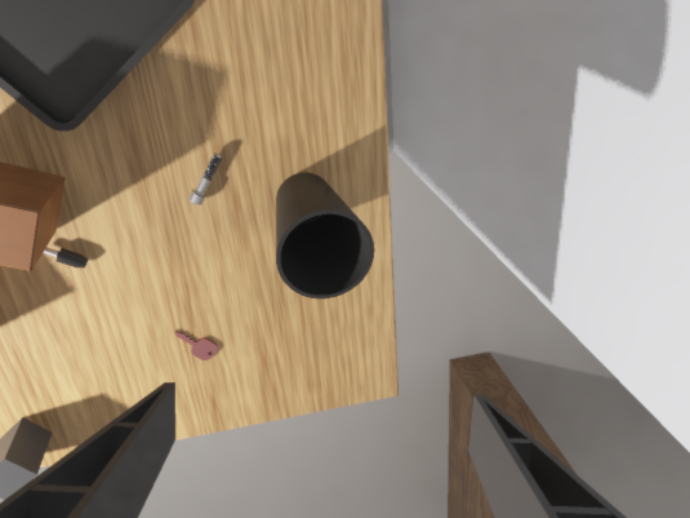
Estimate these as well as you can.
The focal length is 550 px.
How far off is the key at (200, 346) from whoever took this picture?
50.8 centimeters
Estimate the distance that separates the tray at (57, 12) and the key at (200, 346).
29.5 centimeters
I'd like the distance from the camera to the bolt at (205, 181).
43.0 centimeters
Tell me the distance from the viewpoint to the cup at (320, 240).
44.6 centimeters
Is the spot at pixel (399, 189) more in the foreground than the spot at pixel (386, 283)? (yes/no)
No
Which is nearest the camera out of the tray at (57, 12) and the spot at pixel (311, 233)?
The tray at (57, 12)
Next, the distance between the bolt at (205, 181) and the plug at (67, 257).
12.7 centimeters
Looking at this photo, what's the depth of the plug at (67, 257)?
43.4 centimeters
